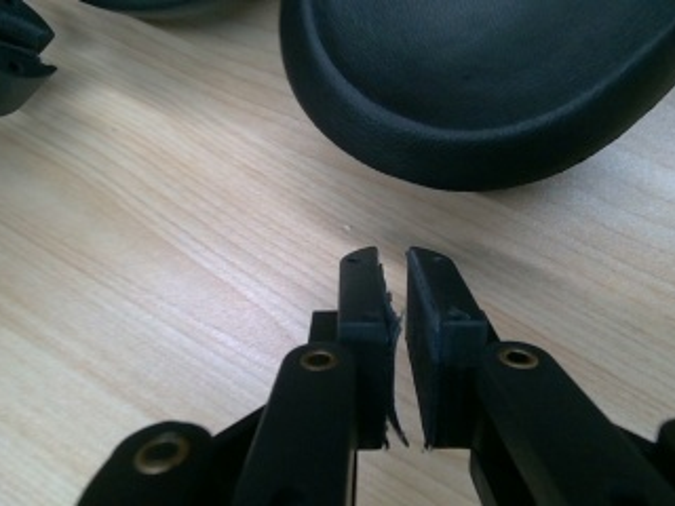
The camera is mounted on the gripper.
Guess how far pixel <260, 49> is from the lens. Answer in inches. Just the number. 5
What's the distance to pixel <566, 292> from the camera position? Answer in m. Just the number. 0.12
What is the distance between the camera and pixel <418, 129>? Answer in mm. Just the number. 105
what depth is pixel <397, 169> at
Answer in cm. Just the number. 11
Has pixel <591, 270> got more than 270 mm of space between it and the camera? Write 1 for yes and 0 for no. 0
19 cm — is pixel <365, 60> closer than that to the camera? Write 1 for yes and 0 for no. 1
